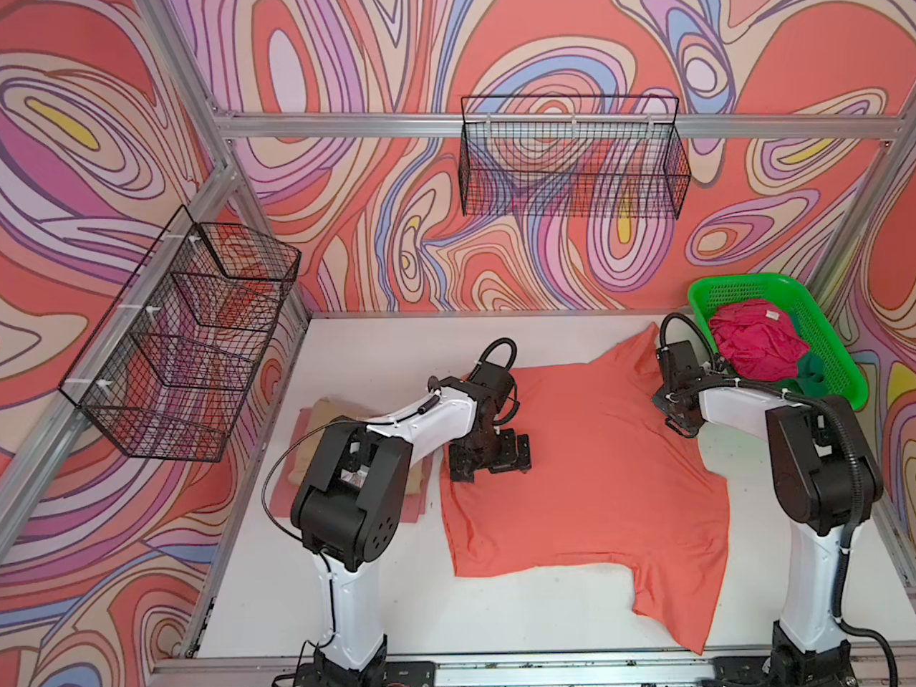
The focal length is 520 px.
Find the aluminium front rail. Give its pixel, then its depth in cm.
(897, 685), 70.4 cm
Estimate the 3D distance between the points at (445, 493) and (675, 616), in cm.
42.7
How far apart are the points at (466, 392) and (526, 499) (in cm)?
31.3
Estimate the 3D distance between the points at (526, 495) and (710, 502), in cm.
33.0
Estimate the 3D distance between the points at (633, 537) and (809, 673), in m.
0.310
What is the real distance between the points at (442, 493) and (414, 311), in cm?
49.8
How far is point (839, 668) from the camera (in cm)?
65.9
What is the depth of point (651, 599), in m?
0.811
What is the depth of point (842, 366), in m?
1.046
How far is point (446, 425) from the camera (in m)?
0.658
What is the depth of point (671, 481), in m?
0.946
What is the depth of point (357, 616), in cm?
58.8
